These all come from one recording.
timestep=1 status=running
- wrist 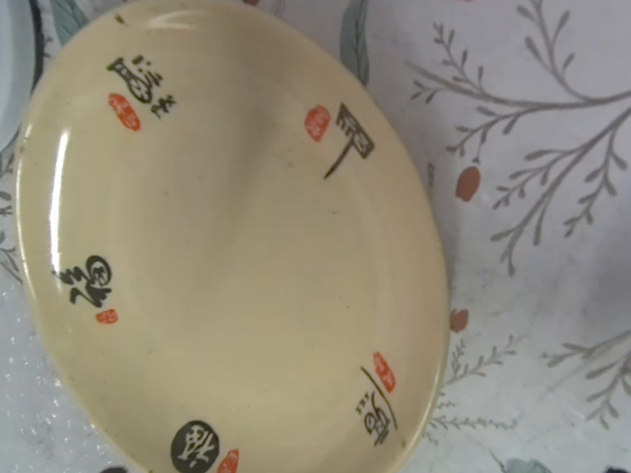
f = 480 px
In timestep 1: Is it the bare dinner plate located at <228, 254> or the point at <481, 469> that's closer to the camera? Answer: The point at <481, 469>.
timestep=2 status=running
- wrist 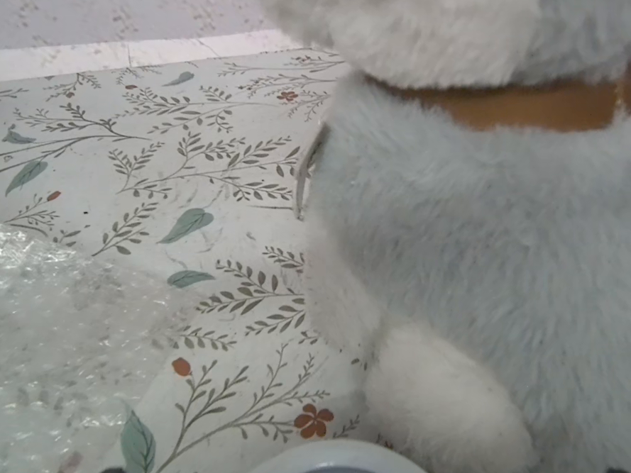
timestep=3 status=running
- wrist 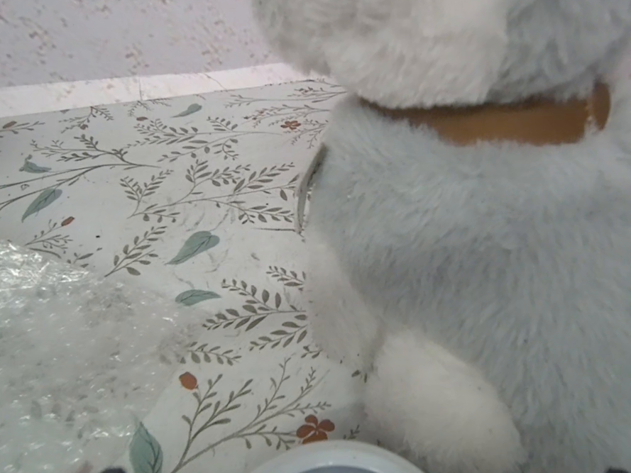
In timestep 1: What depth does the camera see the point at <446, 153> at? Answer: 12.3 centimetres.
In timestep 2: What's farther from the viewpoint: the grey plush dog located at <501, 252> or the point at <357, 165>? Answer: The point at <357, 165>.
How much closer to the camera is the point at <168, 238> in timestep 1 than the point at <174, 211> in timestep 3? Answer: 14.6 centimetres.
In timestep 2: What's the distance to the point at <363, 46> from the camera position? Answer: 10.9 centimetres.
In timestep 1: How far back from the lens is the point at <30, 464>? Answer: 24.7 centimetres.
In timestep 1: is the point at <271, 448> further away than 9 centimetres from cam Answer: Yes.
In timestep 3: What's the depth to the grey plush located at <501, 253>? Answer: 12.4 centimetres.
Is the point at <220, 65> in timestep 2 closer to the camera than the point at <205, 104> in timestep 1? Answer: No.
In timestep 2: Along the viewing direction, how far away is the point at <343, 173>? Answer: 14.3 centimetres.
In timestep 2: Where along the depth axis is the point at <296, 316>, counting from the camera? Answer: 23.4 centimetres.
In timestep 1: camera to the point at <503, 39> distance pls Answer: 11.0 centimetres.
